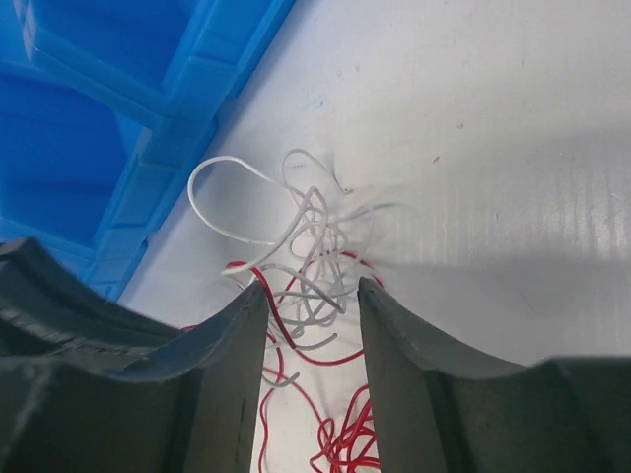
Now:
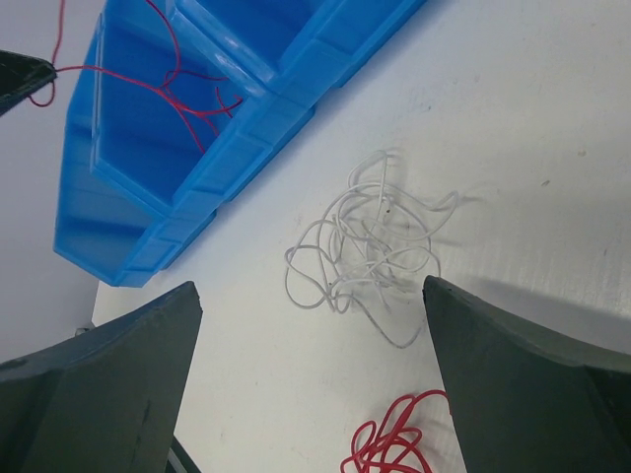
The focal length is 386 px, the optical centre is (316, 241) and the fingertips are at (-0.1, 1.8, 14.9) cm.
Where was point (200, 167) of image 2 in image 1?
[113, 204]
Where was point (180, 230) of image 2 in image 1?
[112, 270]
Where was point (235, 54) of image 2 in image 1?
[111, 84]
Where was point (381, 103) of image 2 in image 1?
[278, 106]
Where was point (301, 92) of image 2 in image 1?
[194, 110]
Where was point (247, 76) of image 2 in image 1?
[134, 104]
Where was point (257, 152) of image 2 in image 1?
[168, 177]
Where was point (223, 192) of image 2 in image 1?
[146, 223]
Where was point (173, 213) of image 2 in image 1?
[97, 256]
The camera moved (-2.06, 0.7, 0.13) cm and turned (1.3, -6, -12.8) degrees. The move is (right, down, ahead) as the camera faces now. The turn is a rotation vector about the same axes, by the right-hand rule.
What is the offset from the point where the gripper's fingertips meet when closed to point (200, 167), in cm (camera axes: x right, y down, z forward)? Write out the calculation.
Match in image 1: (113, 204)
Lens distortion: small
Without the rotation = (113, 204) rotated by (-1.3, 6, 12.8) degrees = (174, 177)
Disparity in x = 174 - 200 = -26 px
Pixels from centre = 174 - 316 = -142 px
Depth = (focal length · move right - pixels from centre · move ahead) / disparity = (386 · (-2.06) - (-142) · 0.13) / (-26) = (-795.16 - (-18.46)) / (-26) = -776.7 / (-26) = 29.9 cm
Right of the camera = (x - centre x) · depth / focal length = (200 - 316) · 29.9 / 386 = -9.0 cm
Down from the camera = (y - centre y) · depth / focal length = (167 - 241) · 29.9 / 386 = -5.7 cm
From the fingertips = (right, down, depth) - fingertips = (-9.0, -5.7, 29.9) - (-0.1, 1.8, 14.9) = (-8.9, -7.5, 15.0) cm
Between the fingers? no
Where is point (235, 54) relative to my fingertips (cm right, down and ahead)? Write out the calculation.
Match in image 1: (111, 84)
Lens distortion: small
Without the rotation = (111, 84) rotated by (-1.3, 6, 12.8) degrees = (198, 66)
Disparity in x = 198 - 235 = -37 px
Pixels from centre = 198 - 316 = -118 px
Depth = (focal length · move right - pixels from centre · move ahead) / disparity = (386 · (-2.06) - (-118) · 0.13) / (-37) = (-795.16 - (-15.34)) / (-37) = -779.82 / (-37) = 21.1 cm
Right of the camera = (x - centre x) · depth / focal length = (235 - 316) · 21.1 / 386 = -4.4 cm
Down from the camera = (y - centre y) · depth / focal length = (54 - 241) · 21.1 / 386 = -10.2 cm
From the fingertips = (right, down, depth) - fingertips = (-4.4, -10.2, 21.1) - (-0.1, 1.8, 14.9) = (-4.3, -12.0, 6.2) cm
Between the fingers? no
